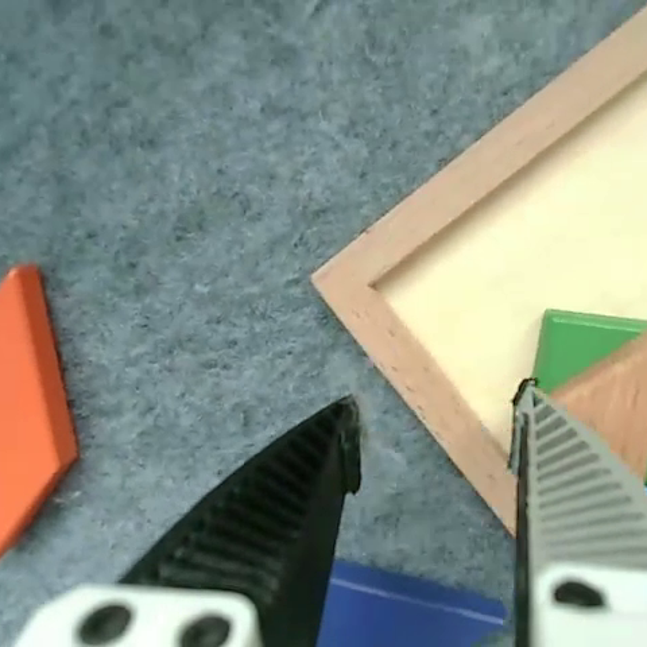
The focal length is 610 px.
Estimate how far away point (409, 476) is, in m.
0.15
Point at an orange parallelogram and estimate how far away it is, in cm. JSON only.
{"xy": [16, 406], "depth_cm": 14.3}
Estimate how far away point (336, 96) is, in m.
0.13
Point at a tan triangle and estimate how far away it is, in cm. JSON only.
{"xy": [624, 384], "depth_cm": 12.0}
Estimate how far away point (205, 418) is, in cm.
15.0
